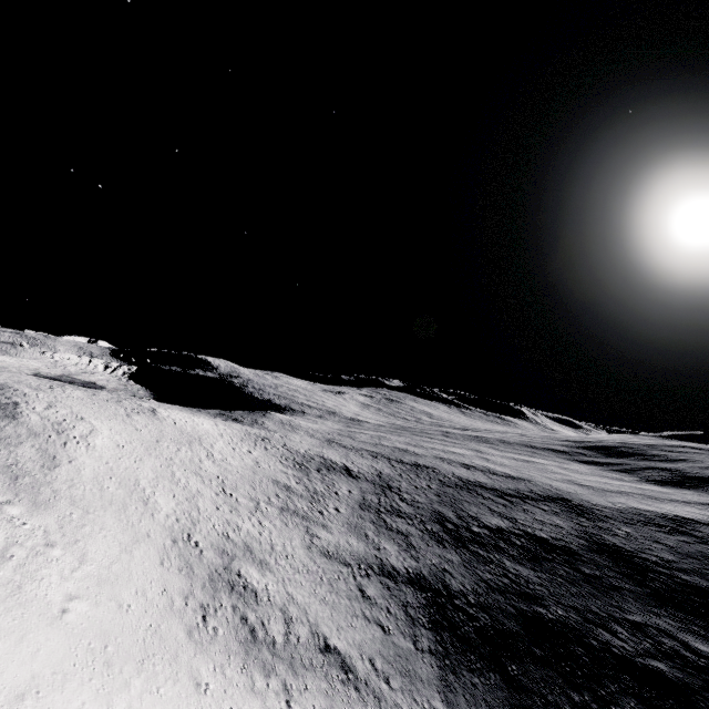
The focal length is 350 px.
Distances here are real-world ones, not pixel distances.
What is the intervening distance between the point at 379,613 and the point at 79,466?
3109 cm

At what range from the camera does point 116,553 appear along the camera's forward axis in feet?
87.4

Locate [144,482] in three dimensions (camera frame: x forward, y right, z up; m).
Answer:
(36.75, -21.76, -13.26)

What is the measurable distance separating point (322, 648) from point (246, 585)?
26.0ft

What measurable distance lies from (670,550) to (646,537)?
12.4 ft

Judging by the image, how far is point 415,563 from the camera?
4169cm

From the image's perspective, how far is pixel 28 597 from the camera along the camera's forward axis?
19.6 m

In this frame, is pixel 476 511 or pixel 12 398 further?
pixel 476 511

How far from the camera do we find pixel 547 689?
27.6m

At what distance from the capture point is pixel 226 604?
2728 centimetres

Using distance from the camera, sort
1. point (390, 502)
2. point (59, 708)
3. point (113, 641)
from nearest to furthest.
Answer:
point (59, 708) < point (113, 641) < point (390, 502)

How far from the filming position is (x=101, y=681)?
1748 centimetres

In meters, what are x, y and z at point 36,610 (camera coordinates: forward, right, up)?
(19.19, -17.24, -13.88)

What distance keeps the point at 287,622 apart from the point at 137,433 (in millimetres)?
30584

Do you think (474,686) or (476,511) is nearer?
(474,686)

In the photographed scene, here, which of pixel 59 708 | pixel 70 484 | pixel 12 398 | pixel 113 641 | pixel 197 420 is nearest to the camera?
pixel 59 708

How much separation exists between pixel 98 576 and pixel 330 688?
17436 mm

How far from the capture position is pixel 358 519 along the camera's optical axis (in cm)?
4906

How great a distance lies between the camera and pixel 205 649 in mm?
22969

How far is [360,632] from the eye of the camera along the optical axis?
1177 inches

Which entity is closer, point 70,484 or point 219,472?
point 70,484

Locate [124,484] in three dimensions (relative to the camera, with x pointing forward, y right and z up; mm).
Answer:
(34594, -22432, -12702)

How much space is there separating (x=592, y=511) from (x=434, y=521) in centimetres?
3326
